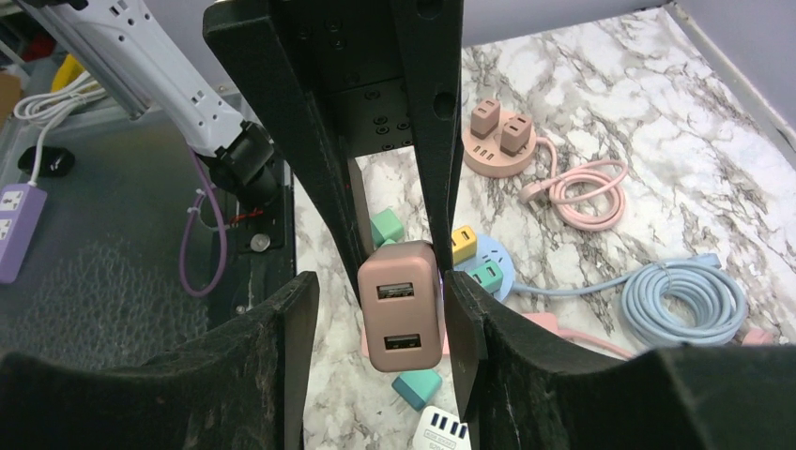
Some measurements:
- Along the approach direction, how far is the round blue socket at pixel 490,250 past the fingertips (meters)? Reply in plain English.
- Looking down the gripper's axis, the fingertips are behind the round blue socket at pixel 490,250 by 0.228 m.
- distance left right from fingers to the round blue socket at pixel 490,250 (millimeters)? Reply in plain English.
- The off-center distance of the round blue socket at pixel 490,250 from the gripper centerline is 124 mm right.
